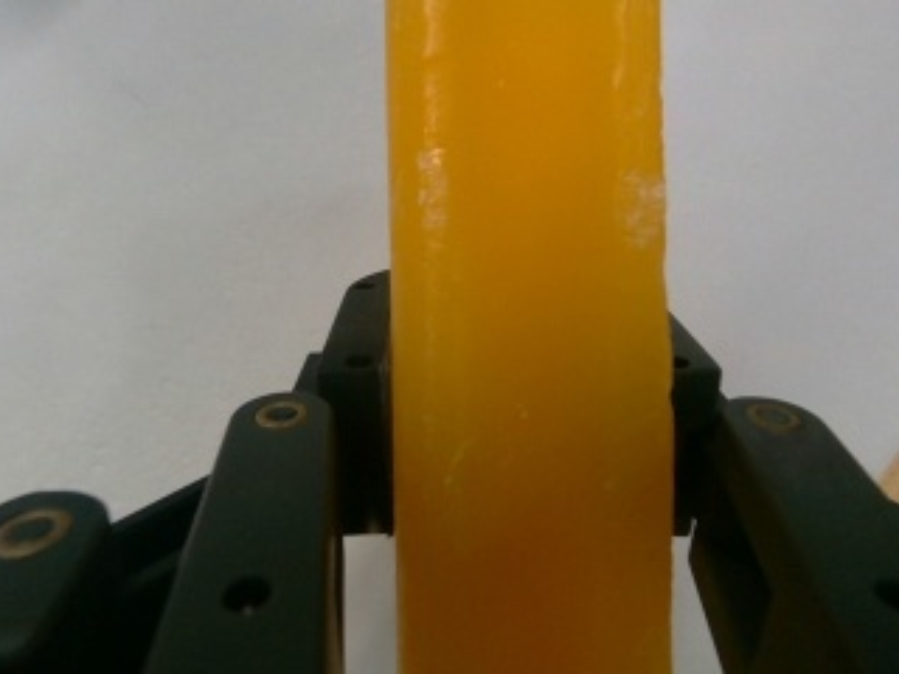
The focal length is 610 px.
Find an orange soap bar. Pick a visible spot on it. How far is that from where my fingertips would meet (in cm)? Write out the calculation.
Where the fingertips would meet: pixel (507, 348), depth ~ 11.2 cm
Orange soap bar: pixel (529, 304), depth ~ 7.3 cm
Forward = object depth - fingertip depth = 7.3 - 11.2 = -3.9 cm
Right of the fingertips ~ -0.1 cm
Down from the fingertips ~ -0.6 cm
Distance = sqrt(forward**2 + right**2 + down**2) = sqrt((-3.9)**2 + (-0.1)**2 + (-0.6)**2) = 3.9 cm
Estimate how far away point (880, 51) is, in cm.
16.2
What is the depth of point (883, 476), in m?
0.159
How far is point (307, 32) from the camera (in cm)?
15.9
